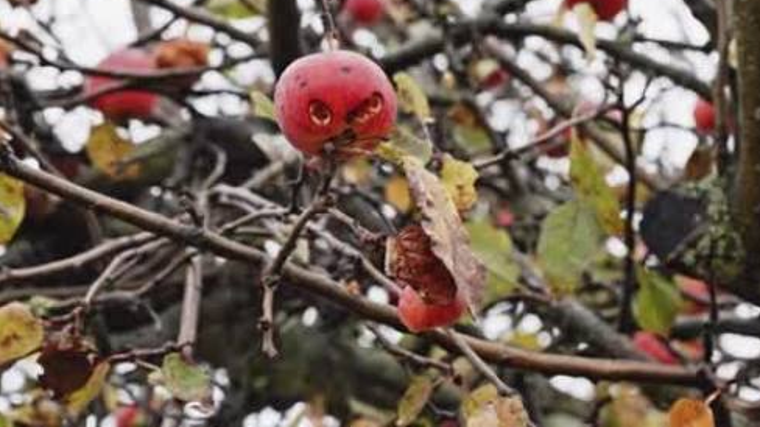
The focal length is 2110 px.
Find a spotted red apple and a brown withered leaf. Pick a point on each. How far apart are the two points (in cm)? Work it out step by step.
Spotted red apple: at (335, 103), depth ≈ 108.6 cm
Brown withered leaf: at (446, 232), depth ≈ 106.0 cm
Gap across the image ≈ 8.5 cm
Depth gap = 108.6 − 106.0 = 2.6 cm
Total distance = √(gap across the image² + depth gap²) = √(8.5² + 2.6²) = 8.9 cm
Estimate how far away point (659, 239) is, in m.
1.559
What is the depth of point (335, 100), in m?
1.085
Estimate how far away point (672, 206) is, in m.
1.556
